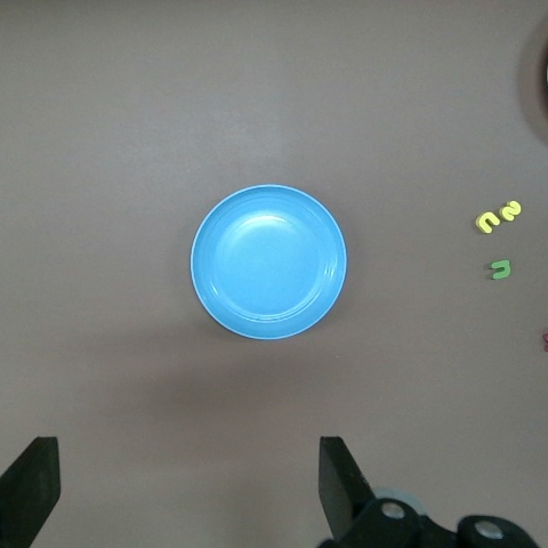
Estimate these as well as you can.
If the end effector should aim straight at the blue plate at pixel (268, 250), what in-plane move is needed? Tell me briefly.
Roughly 3.0 inches right and 2.5 inches up.
How far is the blue plate in front of your fingers, counting only the gripper's forward direction? Tell me briefly.
That'd be 16.5 inches.
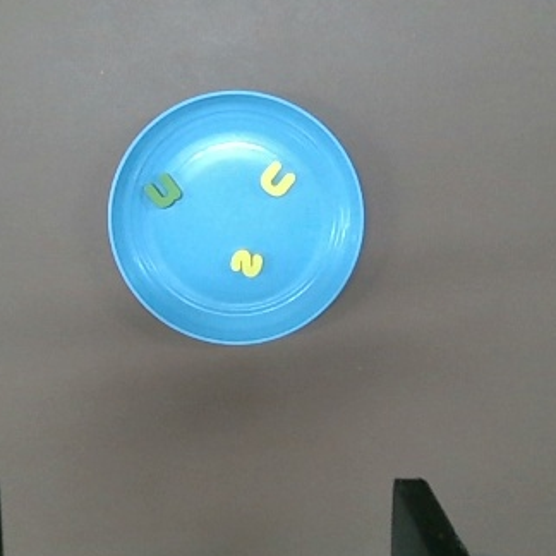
If the end effector should aim straight at the blue plate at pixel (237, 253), what in-plane move is needed? Tell me briefly.
Roughly 0.3 inches right and 0.8 inches up.
How far is the blue plate in front of your fingers, counting only the gripper's forward direction? Tell me briefly.
That'd be 14.7 inches.
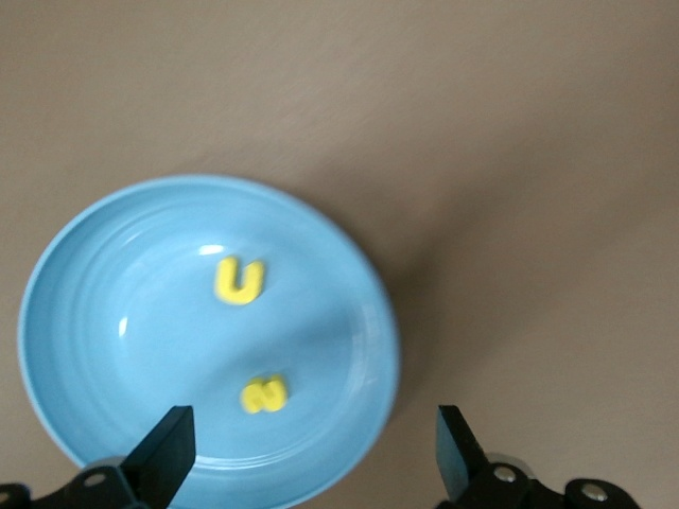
If the end effector should aim straight at the blue plate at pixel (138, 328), what in-plane move is needed? Tell me briefly.
Roughly 4.1 inches left and 0.7 inches up.
How far is the blue plate in front of your fingers, counting only the gripper's forward direction? Tell me briefly.
That'd be 2.6 inches.
